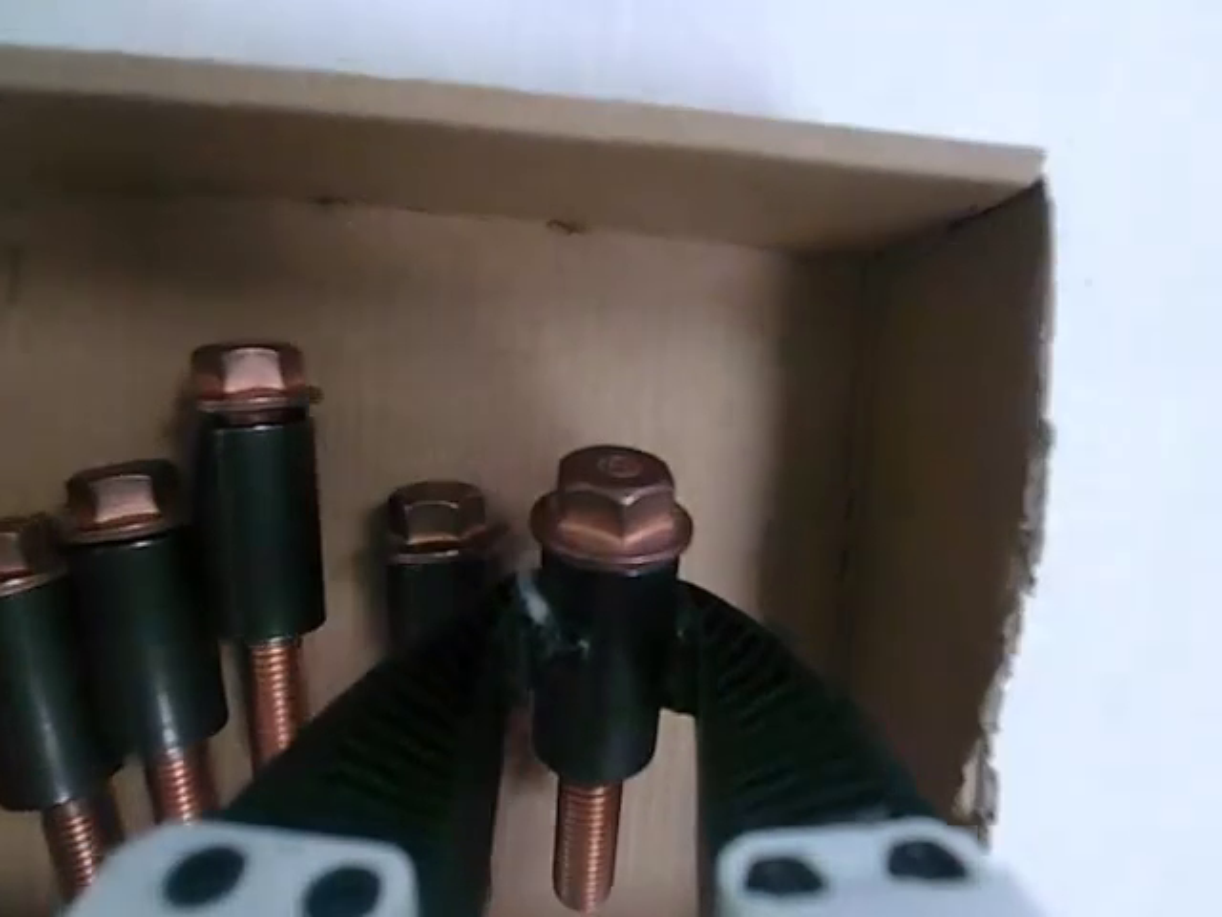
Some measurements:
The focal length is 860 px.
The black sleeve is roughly 0.020 metres across.
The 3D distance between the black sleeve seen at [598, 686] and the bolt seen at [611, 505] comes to 0.027 metres.
